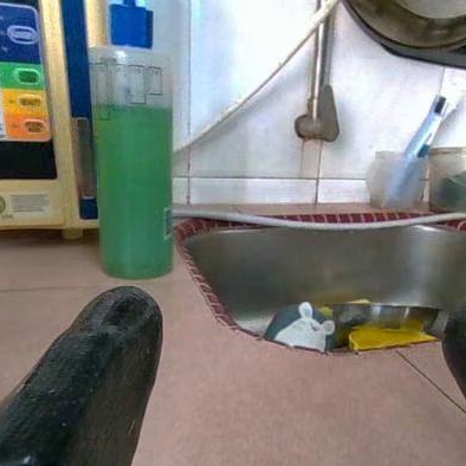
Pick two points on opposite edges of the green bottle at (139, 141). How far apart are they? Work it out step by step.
Real size: about 5.5 cm
Edges: (95, 141), (172, 141)
Size in pixels = 172 - 95 = 77 px
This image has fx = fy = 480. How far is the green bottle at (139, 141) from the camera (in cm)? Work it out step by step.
Distance = focal length * real size / size in pixels = 480 * 5.5 / 77 = 34.3 cm
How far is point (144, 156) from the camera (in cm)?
34.7
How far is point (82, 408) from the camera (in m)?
0.064
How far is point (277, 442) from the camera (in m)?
0.221
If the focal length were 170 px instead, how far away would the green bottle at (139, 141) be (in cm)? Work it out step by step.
Distance = focal length * real size / size in pixels = 170 * 5.5 / 77 = 12.1 cm
